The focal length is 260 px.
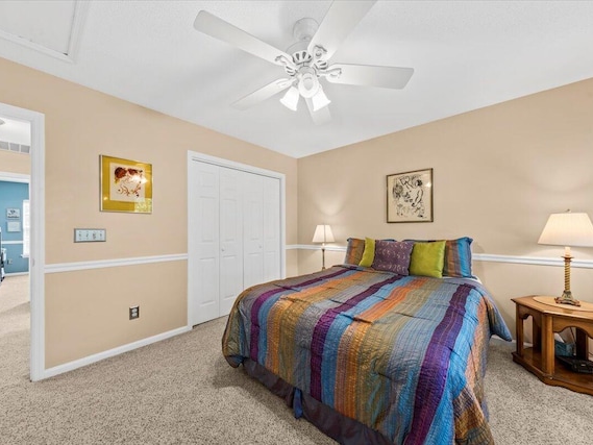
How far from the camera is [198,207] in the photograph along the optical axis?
325 cm

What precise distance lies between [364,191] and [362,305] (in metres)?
2.36

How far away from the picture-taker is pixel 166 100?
2.58 m

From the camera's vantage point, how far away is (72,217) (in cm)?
224

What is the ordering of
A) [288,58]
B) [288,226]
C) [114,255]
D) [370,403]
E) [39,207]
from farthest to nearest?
[288,226]
[114,255]
[39,207]
[288,58]
[370,403]

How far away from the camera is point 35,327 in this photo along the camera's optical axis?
205 cm

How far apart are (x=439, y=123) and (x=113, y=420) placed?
3.96 m

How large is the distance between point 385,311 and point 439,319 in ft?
0.95

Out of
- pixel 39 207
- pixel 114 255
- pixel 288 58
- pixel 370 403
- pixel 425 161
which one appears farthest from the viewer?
pixel 425 161

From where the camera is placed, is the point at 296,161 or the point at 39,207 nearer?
the point at 39,207

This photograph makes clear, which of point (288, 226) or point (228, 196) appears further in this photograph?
point (288, 226)

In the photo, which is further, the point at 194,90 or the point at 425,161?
the point at 425,161

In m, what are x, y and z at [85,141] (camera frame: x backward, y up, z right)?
(-2.32, 0.73, -1.88)

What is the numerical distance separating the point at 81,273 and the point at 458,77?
3.65 m

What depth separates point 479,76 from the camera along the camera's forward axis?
85.9 inches

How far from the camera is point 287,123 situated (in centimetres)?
316

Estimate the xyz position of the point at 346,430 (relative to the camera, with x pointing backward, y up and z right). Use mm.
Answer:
(-1391, -1113, 268)

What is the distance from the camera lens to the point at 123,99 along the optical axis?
2.55 metres

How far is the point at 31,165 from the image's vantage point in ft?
6.81

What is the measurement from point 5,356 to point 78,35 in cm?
284

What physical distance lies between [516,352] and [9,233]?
9.38m

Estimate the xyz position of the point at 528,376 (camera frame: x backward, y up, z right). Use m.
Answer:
(-2.00, -1.18, 1.78)

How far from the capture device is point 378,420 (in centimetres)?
122
